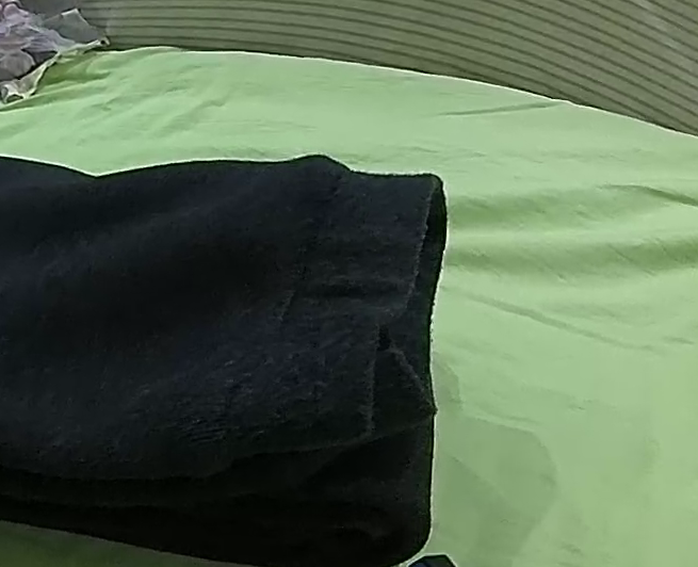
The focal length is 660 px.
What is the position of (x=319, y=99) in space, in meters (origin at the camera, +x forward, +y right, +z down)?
(0.422, -0.015, -0.121)

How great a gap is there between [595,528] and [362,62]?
387 millimetres

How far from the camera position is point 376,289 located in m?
0.15

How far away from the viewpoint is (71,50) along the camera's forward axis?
51.2 cm

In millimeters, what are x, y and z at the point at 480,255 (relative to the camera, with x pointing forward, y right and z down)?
(296, 61, -14)

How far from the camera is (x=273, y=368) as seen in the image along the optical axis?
5.35 inches

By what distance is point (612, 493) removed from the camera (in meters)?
0.18

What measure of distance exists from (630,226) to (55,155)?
342mm

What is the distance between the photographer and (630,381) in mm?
230

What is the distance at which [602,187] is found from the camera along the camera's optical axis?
0.34m

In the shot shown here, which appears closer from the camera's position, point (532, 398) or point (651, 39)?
point (532, 398)

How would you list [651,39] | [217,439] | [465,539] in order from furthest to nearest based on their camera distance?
[651,39]
[465,539]
[217,439]

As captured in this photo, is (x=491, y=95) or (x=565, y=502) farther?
(x=491, y=95)

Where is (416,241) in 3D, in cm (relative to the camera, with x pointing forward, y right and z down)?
(16.5, 1.7, -1.1)

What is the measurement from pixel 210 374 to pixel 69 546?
2.55 inches

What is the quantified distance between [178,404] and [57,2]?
55.8 centimetres

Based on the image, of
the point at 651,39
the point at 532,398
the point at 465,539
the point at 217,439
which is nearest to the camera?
the point at 217,439

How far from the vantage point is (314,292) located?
0.15m

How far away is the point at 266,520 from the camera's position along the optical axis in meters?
0.14

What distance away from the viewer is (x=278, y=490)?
0.446 feet

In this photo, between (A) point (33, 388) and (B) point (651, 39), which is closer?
(A) point (33, 388)

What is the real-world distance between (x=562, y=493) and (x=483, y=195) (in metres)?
0.18

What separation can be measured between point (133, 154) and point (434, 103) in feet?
0.64
